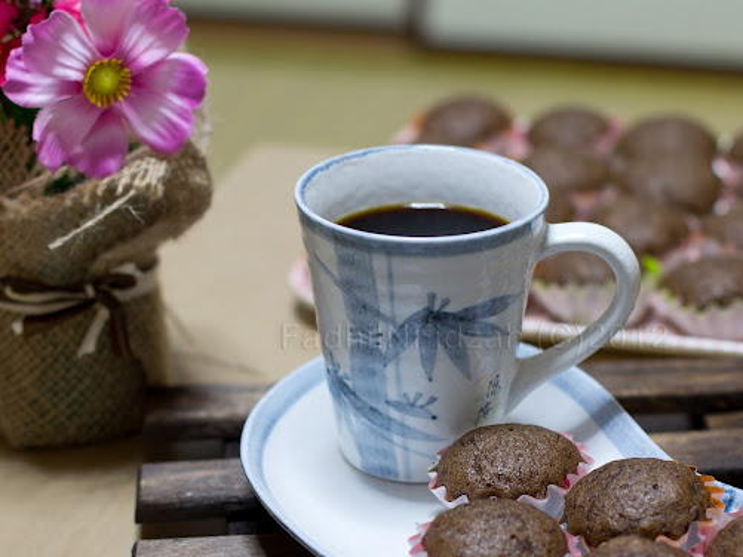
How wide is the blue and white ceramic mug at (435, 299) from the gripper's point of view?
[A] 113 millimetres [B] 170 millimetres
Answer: A
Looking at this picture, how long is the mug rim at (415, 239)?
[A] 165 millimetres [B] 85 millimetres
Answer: B
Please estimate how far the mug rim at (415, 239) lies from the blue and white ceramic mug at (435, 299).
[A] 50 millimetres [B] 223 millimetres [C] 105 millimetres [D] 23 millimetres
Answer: D
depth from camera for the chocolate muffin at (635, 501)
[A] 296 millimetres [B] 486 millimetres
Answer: B
